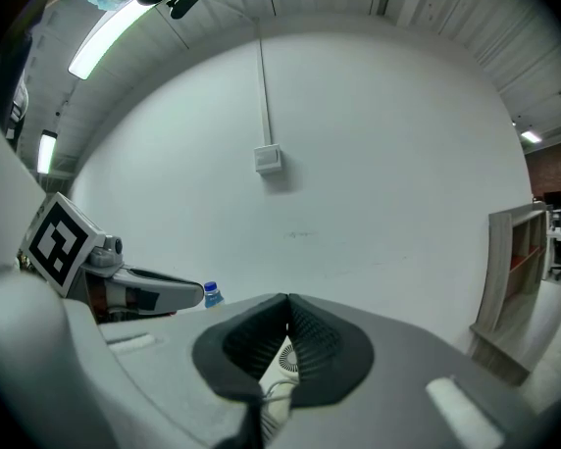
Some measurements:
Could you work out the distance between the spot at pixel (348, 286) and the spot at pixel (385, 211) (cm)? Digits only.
29.8
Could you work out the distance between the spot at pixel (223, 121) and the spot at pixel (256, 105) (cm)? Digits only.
16.0
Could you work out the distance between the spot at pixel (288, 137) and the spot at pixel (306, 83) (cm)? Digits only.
28.8
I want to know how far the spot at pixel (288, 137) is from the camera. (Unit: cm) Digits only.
50.1
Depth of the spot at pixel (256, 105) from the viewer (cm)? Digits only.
51.9
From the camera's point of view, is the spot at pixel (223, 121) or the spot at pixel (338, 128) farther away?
spot at pixel (223, 121)
